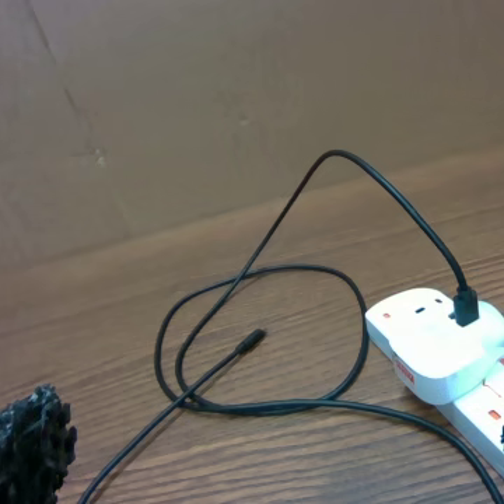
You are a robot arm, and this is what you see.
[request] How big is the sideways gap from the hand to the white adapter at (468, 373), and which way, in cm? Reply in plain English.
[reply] Looks like 9.5 centimeters right.
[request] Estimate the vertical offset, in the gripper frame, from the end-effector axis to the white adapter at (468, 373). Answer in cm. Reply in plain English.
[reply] For the arm to point straight at the white adapter at (468, 373), its up/down shift in the tool frame is 9.8 centimeters down.
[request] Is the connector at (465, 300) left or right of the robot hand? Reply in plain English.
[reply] Right, I think.
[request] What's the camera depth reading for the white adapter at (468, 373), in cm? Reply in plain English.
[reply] I'd say 25.5 centimeters.
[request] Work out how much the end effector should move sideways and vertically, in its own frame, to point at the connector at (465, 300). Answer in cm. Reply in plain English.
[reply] In the gripper's own frame, pointing the fingers straight at the connector at (465, 300) calls for a shift of 9.4 centimeters right and 6.2 centimeters down.
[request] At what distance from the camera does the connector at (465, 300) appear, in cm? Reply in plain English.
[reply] The camera is 25.9 centimeters from the connector at (465, 300).
